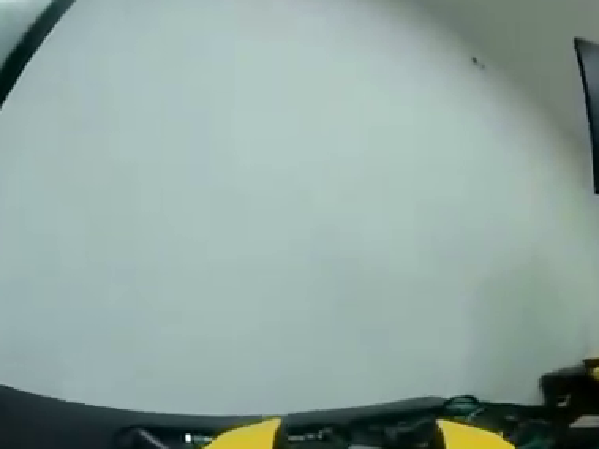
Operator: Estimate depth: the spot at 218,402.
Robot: 570 mm
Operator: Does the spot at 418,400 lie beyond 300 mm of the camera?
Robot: Yes
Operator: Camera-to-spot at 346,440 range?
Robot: 322 mm
